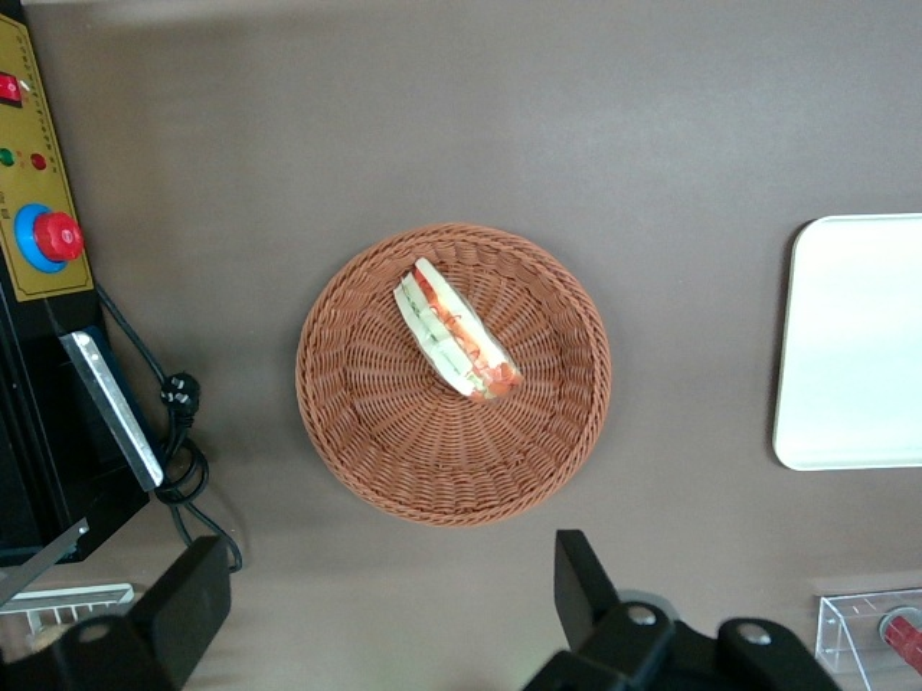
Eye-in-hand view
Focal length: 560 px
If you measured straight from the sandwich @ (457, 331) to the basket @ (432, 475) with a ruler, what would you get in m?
0.190 meters

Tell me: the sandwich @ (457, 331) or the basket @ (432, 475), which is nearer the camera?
The sandwich

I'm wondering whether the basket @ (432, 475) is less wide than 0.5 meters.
Yes

